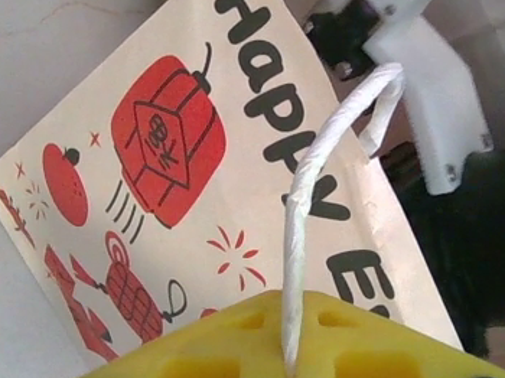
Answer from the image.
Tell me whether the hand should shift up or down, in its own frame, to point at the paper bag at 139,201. It's down in the gripper's frame.
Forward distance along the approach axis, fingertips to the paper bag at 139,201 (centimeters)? Still 8.6 centimeters.
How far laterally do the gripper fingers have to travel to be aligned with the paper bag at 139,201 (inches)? 1.9 inches to the left.
